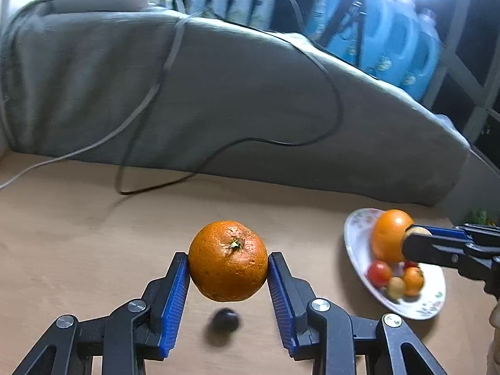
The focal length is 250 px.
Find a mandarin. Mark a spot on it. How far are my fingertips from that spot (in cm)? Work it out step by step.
Where the fingertips would meet: at (228, 259), depth ≈ 13.1 cm
Mandarin: at (228, 260), depth ≈ 10.3 cm
Forward = object depth − fingertip depth = 10.3 − 13.1 = -2.8 cm
Right of the fingertips ≈ 0.0 cm
Down from the fingertips ≈ -0.7 cm
Straight-line distance = √(forward² + right² + down²) = √((-2.8)² + 0.0² + (-0.7)²) = 2.9 cm
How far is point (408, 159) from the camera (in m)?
0.343
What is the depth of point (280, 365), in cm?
16.4
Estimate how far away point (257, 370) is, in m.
0.158
